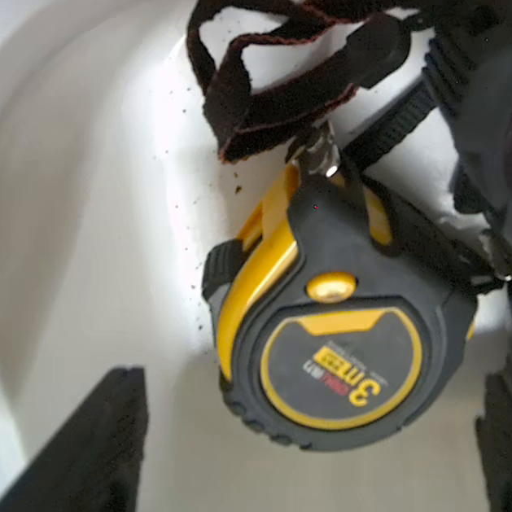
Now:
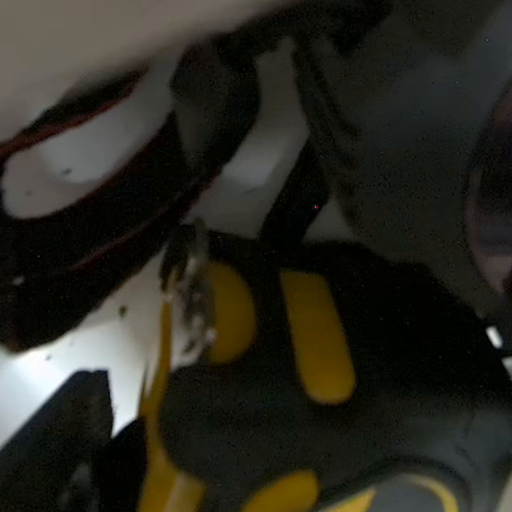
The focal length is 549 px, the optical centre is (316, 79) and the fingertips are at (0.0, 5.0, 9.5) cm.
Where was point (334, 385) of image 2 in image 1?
[381, 234]
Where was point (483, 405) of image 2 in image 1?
[457, 295]
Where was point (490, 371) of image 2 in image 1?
[465, 280]
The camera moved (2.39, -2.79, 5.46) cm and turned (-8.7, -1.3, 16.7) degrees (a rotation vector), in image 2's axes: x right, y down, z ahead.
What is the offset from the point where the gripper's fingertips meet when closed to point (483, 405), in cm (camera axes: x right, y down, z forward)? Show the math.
Same point in image 1: (457, 295)
Lens distortion: small
Corrected for the turn = (457, 295) rotated by (8.7, 1.3, -16.7) degrees = (507, 157)
Disparity in y = 157 − 405 = -248 px
Pixels from centre = 157 − 79 = 78 px
Depth = (focal length × move down − pixels from centre × move ahead) / disparity = (549 × (-2.79) − 78 × 5.46) / (-248) = (-1531.71 − 425.88) / (-248) = -1957.59 / (-248) = 7.9 cm
Right of the camera ≈ 2.4 cm
Down from the camera ≈ 4.4 cm
Offset = (right, down, depth) − fingertips = (2.4, 4.4, 7.9) − (0.0, 5.0, 9.5) = (2.4, -0.6, -1.6) cm
Between the fingers? maybe
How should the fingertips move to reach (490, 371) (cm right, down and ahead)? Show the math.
Same point in image 1: (465, 280)
Lens distortion: small
Corrected for the turn = (465, 280) rotated by (8.7, 1.3, -16.7) degrees = (511, 141)
Disparity in y = 141 − 371 = -230 px
Pixels from centre = 141 − 79 = 62 px
Depth = (focal length × move down − pixels from centre × move ahead) / disparity = (549 × (-2.79) − 62 × 5.46) / (-230) = (-1531.71 − 338.52) / (-230) = -1870.23 / (-230) = 8.1 cm
Right of the camera ≈ 2.6 cm
Down from the camera ≈ 4.1 cm
Offset = (right, down, depth) − fingertips = (2.6, 4.1, 8.1) − (0.0, 5.0, 9.5) = (2.6, -0.9, -1.4) cm
Between the fingers? maybe
